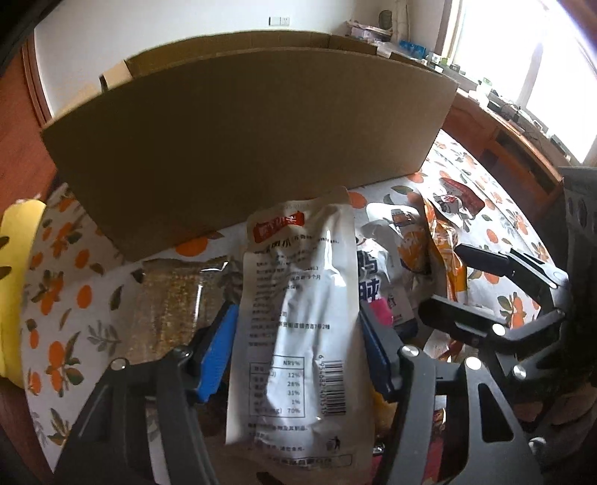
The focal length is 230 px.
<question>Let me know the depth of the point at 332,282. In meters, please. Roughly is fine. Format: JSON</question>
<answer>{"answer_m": 0.11}</answer>
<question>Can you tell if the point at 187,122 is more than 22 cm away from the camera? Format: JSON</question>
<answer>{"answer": false}</answer>
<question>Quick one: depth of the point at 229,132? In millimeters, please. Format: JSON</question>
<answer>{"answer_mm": 103}</answer>
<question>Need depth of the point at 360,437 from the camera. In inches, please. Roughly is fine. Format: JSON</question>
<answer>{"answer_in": 3}</answer>
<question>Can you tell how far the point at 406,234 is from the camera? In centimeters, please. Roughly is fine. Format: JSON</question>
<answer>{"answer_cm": 16}</answer>
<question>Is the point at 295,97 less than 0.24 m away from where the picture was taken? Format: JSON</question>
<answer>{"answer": true}</answer>
